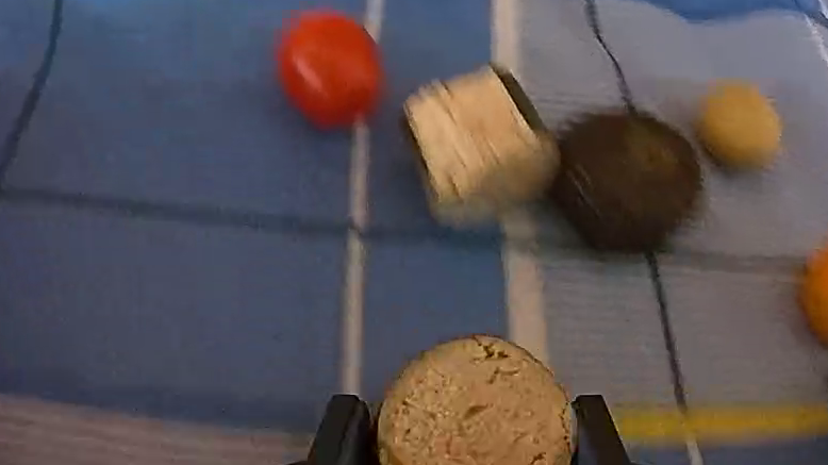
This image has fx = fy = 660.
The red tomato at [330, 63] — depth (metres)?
~0.152 metres
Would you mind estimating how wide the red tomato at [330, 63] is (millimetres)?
~25 millimetres
